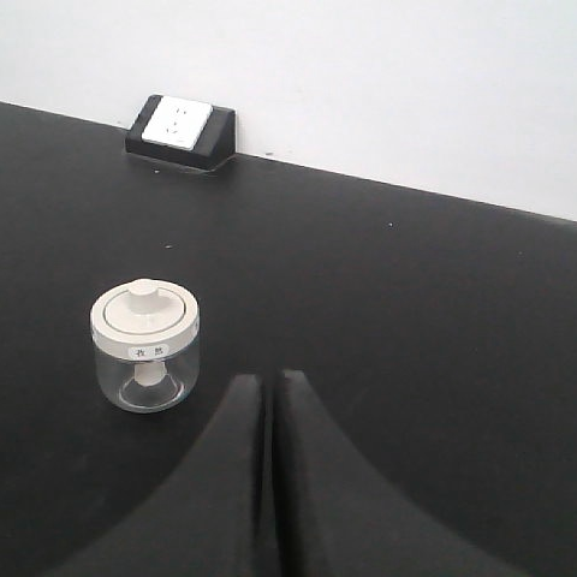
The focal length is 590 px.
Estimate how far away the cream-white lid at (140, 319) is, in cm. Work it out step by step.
True span: about 7.8 cm
Edge pixels: (90, 319), (197, 319)
Apparent span = 197 - 90 = 107 px
Distance from the camera = focal length * true span / apparent span = 590 * 7.8 / 107 = 43.0 cm
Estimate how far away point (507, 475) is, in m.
0.44
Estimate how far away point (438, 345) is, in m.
0.56
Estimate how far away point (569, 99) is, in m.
0.73
